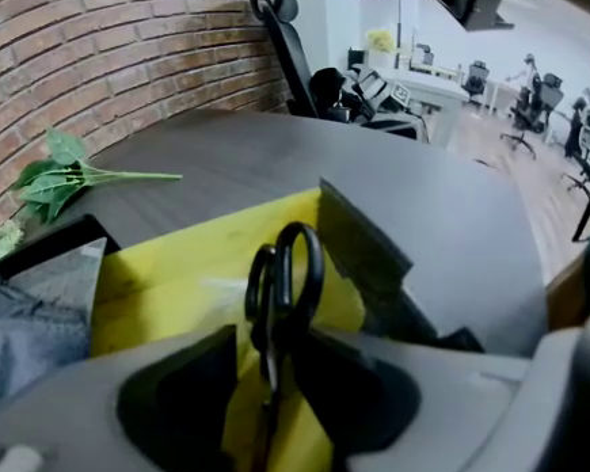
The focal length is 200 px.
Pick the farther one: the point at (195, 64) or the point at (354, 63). the point at (354, 63)
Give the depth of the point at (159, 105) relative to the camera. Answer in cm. 45 centimetres
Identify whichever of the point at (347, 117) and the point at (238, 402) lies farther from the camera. the point at (347, 117)
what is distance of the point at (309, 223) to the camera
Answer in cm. 16 centimetres
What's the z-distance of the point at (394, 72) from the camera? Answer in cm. 96 centimetres
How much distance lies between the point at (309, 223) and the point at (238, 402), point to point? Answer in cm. 13 centimetres
